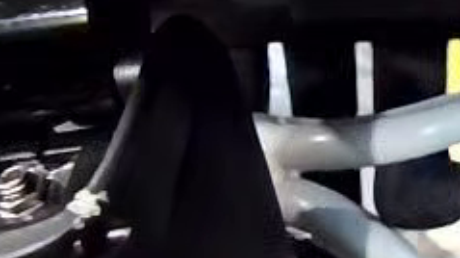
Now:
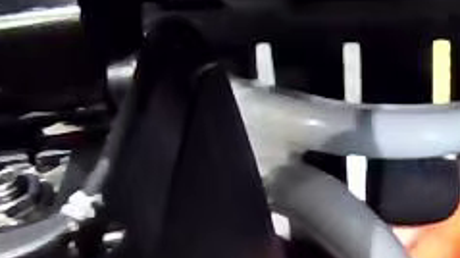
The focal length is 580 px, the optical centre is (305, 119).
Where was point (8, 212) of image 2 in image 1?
on the gripper
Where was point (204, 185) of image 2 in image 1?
on the gripper
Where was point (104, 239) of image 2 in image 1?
on the gripper
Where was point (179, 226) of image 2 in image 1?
on the gripper
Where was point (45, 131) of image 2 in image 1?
moved
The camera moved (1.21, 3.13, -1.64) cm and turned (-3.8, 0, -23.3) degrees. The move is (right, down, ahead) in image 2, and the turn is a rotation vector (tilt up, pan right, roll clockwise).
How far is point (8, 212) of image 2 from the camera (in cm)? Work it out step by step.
Match in image 1: it moves with the camera, so can't triangulate
Depth by eye ≈ 5.2 cm
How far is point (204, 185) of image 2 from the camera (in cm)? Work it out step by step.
Match in image 1: it moves with the camera, so can't triangulate
Depth by eye ≈ 6.2 cm
